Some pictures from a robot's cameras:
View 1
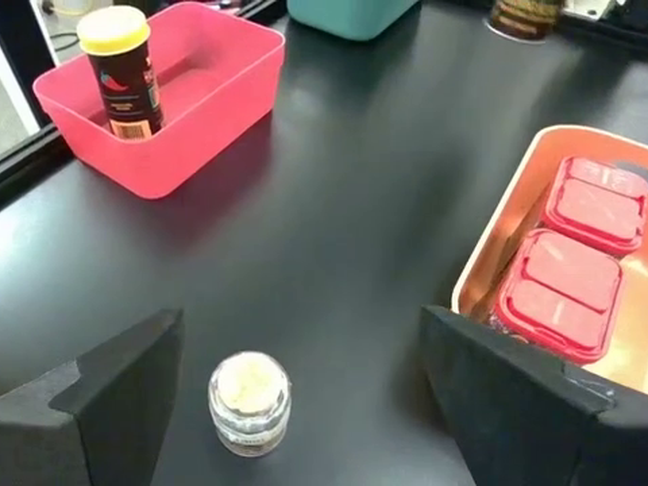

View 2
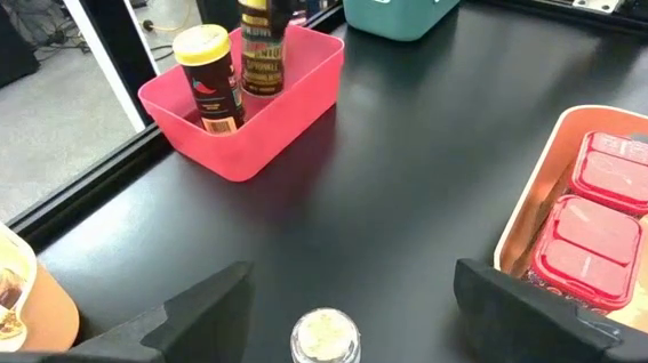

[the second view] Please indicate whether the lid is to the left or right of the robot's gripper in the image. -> left
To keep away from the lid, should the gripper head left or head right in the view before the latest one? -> left
